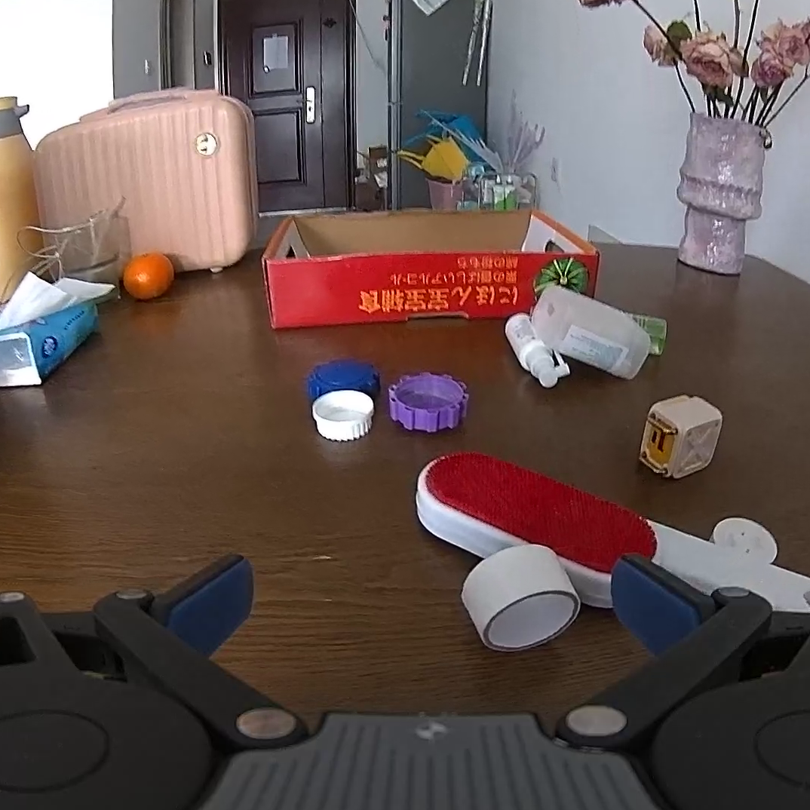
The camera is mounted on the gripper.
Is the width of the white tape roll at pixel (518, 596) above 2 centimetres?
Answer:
yes
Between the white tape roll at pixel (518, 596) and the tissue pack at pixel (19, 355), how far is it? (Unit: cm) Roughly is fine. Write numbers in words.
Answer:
forty-eight centimetres
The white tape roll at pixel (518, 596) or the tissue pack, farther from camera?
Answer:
the tissue pack
